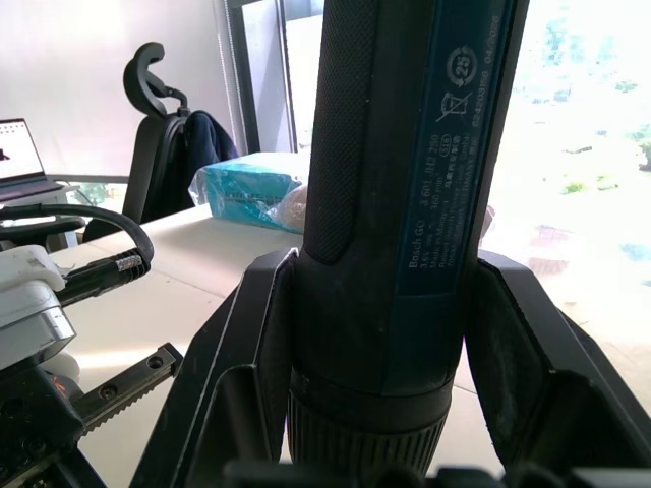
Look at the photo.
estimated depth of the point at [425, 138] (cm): 6.3
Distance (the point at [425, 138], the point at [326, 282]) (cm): 3.1
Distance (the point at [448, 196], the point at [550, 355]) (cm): 2.9
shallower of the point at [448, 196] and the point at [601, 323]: point at [448, 196]
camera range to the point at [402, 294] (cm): 7.0
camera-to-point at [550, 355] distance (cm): 5.9
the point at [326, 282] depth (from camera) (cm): 7.4
